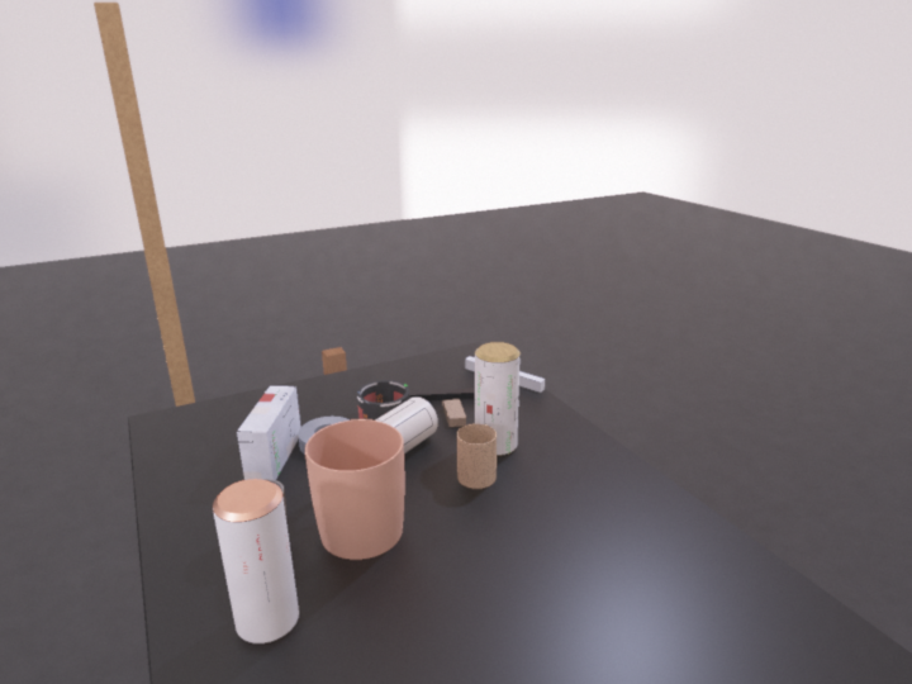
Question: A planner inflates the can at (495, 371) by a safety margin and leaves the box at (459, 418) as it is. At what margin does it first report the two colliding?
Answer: 37 mm

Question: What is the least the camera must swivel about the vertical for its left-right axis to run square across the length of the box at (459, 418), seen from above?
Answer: 10°

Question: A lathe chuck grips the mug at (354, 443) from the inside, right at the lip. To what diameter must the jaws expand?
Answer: 91 mm

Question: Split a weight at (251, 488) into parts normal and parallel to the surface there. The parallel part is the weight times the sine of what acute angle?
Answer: 0°

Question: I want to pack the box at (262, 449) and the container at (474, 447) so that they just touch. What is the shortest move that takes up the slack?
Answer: 212 mm

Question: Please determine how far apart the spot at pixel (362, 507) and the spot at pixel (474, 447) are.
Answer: 160 mm

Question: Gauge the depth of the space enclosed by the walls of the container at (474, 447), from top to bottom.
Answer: 53 mm

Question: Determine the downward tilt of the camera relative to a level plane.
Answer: 23°

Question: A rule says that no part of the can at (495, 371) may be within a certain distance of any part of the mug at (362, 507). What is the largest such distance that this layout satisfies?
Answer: 145 mm

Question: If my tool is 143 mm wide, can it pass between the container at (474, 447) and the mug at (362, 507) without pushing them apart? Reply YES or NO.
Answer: NO

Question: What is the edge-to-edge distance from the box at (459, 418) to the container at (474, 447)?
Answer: 95 mm

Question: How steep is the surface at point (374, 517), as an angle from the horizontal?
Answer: 87°

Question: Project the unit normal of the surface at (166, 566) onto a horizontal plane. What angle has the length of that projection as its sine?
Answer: 0°

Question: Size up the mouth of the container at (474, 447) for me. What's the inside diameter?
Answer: 43 mm

